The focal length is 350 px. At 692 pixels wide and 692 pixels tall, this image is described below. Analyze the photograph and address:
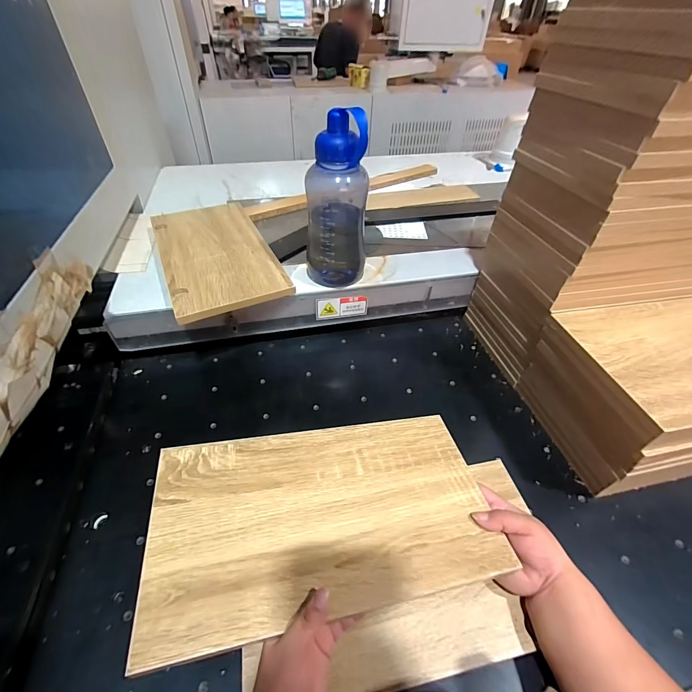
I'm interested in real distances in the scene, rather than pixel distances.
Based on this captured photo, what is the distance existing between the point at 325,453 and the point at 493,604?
0.805 feet

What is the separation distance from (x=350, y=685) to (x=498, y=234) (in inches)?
24.99

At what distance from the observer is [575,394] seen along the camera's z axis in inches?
19.21

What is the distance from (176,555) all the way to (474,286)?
25.26 inches

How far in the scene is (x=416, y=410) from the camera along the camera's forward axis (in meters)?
0.581

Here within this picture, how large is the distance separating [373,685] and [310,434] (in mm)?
250

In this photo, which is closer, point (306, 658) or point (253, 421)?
point (306, 658)

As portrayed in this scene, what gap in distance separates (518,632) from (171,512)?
1.258ft

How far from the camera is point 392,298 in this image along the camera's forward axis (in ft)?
2.201

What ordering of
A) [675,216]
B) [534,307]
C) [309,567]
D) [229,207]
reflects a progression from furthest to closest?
[229,207]
[534,307]
[675,216]
[309,567]

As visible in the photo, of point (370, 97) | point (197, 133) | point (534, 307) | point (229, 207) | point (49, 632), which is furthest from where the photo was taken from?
point (370, 97)

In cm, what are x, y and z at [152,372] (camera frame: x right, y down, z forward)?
(-35.8, 4.8, 62.9)

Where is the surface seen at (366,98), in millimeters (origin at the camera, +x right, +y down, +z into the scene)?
(122, -1501, 2089)

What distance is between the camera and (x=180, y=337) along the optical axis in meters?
0.626

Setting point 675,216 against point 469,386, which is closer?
point 675,216

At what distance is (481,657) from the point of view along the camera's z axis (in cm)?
35.5

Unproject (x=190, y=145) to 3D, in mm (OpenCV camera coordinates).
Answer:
(-816, -1056, 1796)

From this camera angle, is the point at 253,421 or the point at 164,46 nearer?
the point at 253,421

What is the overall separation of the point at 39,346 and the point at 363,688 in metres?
0.509

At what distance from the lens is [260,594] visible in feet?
1.024

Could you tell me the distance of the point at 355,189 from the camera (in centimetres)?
55.2

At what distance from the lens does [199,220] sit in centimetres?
73.9

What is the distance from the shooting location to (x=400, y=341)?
694 millimetres
